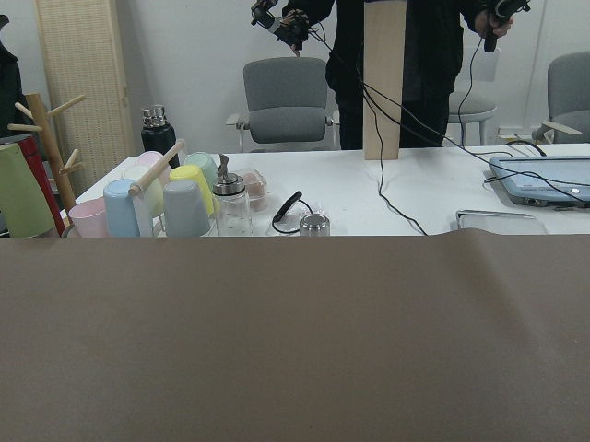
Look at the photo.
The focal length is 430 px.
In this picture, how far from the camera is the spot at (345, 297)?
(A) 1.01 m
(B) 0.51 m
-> B
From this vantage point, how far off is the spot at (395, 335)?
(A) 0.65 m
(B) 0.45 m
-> B
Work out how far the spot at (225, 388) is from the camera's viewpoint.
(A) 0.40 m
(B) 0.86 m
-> A
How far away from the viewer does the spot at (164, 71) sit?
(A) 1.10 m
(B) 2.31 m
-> B
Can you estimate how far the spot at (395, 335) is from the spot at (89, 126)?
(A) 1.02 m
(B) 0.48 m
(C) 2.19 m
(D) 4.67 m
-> C
